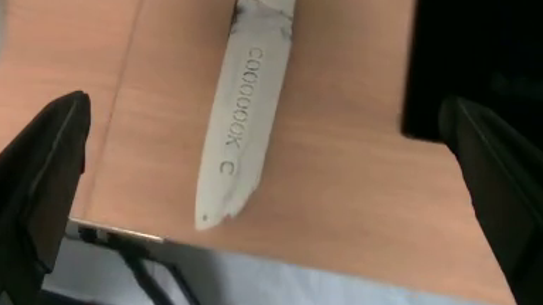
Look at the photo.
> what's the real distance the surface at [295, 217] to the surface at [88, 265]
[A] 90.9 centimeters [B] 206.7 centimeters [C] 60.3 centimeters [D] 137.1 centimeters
A
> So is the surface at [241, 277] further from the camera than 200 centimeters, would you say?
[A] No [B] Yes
A
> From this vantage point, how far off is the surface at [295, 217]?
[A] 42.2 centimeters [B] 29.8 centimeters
B
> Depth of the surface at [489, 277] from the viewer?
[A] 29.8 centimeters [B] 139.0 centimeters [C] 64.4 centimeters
A
